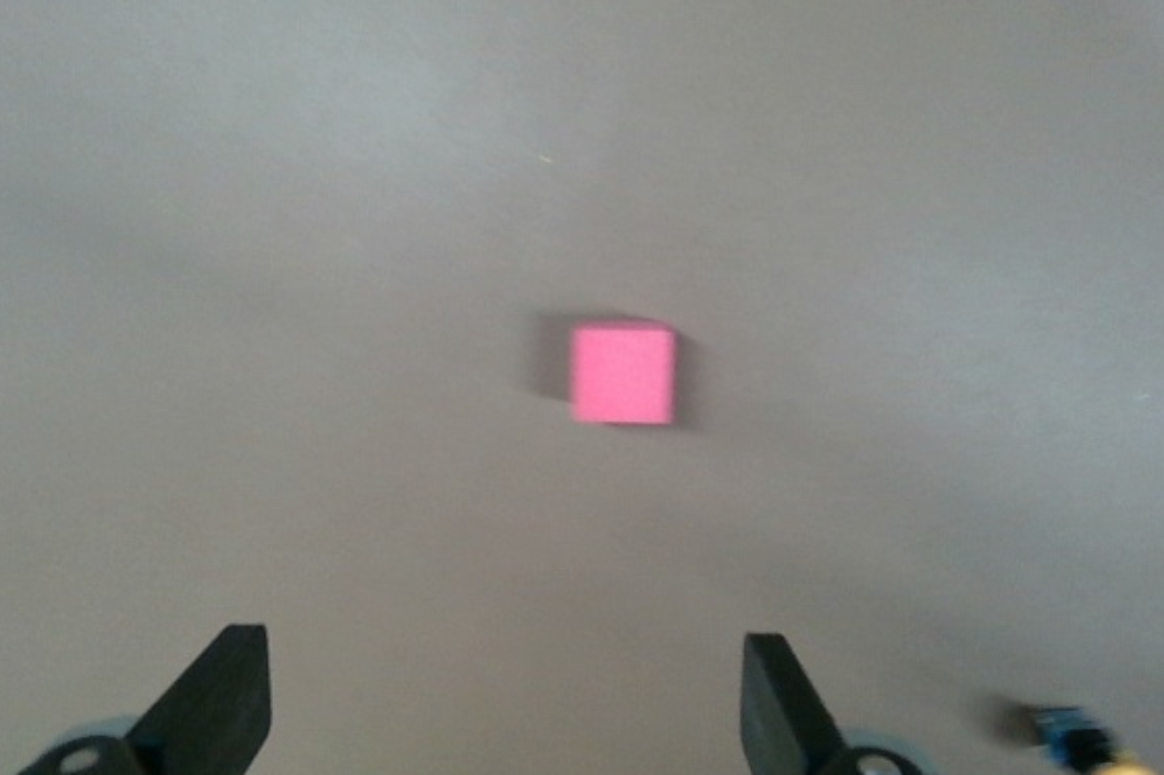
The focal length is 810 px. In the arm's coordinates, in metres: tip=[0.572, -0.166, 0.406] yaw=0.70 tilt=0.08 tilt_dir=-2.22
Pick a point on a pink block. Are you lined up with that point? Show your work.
Pink block: at (624, 375)
Where the gripper would land: (587, 411)
Offset right in the image ~ 0.023 m
Offset up in the image ~ 0.023 m
Image right, in the arm's axes = (cos(yaw), sin(yaw)) = (cos(0.70), sin(0.70)) = (0.765, 0.644)
Image up, in the arm's axes = (-sin(yaw), cos(yaw)) = (-0.644, 0.765)
Move = offset right * image right + offset up * image up = 0.023 * (0.765, 0.644) + 0.023 * (-0.644, 0.765) = (0.003, 0.032) m
Target = tip + move = (0.572, -0.166) + (0.003, 0.032) = (0.575, -0.134) m
Length of the move = sqrt(0.003**2 + 0.032**2) = 0.032 m
Lined up (within 0.02 m)? 0.032 >= 0.02, so no
